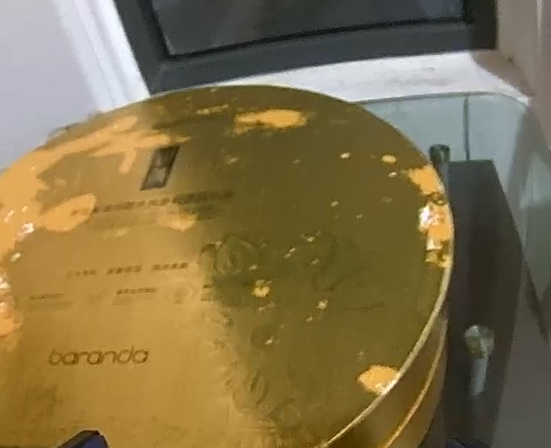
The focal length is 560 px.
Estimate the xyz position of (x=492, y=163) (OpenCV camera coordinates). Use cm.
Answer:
(22.5, -6.9, 55.5)

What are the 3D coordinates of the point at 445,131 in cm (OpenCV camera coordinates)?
(18.7, -10.7, 60.1)

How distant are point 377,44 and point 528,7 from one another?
198mm

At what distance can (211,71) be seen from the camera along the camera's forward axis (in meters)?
0.69

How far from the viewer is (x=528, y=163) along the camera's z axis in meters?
0.55

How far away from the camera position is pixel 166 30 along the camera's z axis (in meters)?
0.70

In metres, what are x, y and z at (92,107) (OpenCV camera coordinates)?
(-0.218, -0.146, 0.646)

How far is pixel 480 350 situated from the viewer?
1.195ft

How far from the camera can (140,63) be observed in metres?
0.69

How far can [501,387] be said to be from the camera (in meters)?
0.34

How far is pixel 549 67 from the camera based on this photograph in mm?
568

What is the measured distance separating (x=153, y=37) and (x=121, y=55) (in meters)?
0.05

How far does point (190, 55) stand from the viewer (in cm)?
70.6

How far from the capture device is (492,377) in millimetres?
353

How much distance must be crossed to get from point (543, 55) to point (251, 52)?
1.154 feet
